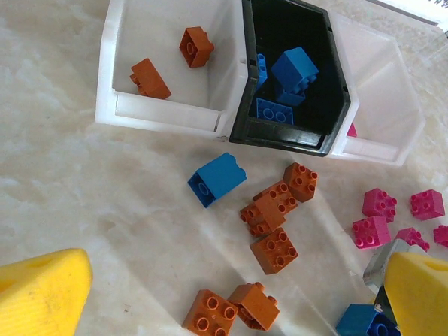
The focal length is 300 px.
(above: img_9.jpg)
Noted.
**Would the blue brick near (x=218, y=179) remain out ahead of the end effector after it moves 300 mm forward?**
no

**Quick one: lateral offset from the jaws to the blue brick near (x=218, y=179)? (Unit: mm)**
left: 17 mm

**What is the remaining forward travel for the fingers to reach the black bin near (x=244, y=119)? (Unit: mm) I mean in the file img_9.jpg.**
202 mm

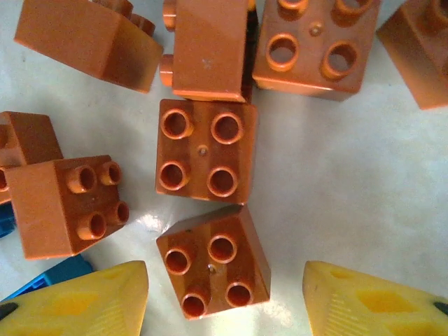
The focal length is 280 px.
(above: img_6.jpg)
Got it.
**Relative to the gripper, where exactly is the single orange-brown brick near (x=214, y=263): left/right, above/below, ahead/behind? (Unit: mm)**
left: 4 mm, then up: 5 mm, then forward: 1 mm

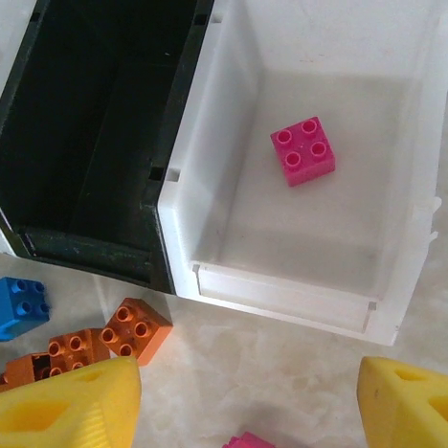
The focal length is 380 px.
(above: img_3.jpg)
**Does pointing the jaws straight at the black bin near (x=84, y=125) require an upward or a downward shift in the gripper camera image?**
up

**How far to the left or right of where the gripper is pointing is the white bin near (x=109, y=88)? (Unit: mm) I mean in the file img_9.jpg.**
left: 104 mm

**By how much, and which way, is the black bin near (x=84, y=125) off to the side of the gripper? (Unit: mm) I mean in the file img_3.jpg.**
left: 120 mm

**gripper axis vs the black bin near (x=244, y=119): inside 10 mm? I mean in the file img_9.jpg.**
no

